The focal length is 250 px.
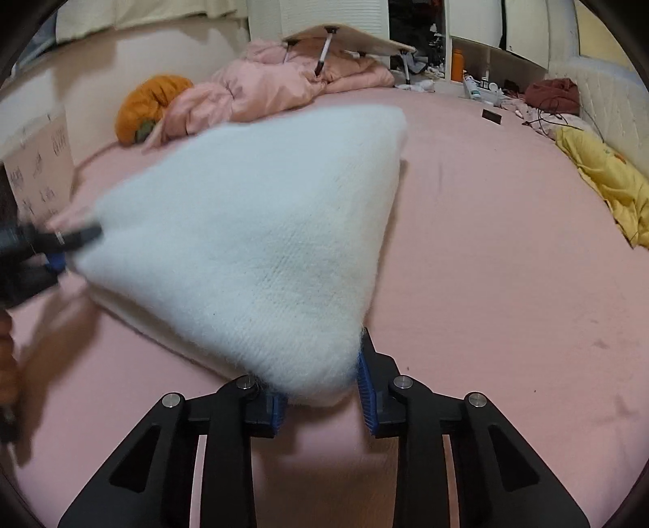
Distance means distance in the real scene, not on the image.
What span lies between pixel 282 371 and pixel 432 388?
77 mm

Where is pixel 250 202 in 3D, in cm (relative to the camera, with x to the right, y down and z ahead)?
(-3.5, -3.3, 11.3)

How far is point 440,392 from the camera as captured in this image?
0.339ft

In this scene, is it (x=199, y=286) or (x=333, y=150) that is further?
(x=333, y=150)

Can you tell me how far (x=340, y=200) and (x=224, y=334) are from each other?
3.14 inches

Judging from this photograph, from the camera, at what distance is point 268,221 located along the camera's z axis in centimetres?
10.4

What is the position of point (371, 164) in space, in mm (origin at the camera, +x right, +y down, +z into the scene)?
(30, -68, 145)

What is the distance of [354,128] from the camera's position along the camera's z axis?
0.17 m

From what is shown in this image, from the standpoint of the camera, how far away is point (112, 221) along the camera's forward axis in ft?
0.40

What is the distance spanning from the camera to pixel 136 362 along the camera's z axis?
0.392 feet

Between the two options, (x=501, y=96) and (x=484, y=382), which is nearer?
(x=484, y=382)

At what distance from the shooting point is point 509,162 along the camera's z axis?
0.30m

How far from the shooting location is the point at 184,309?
90mm

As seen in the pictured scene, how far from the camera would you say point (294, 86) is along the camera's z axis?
0.53 metres

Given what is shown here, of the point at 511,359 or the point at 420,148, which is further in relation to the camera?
the point at 420,148

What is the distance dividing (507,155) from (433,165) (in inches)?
8.65

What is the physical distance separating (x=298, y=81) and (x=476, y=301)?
0.71m

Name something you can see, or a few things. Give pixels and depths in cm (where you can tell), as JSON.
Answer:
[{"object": "pink duvet", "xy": [276, 89], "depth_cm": 49.1}, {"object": "yellow cloth", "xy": [604, 182]}, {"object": "small folding table", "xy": [348, 36]}, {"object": "phone", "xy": [491, 117], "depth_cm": 55.8}]
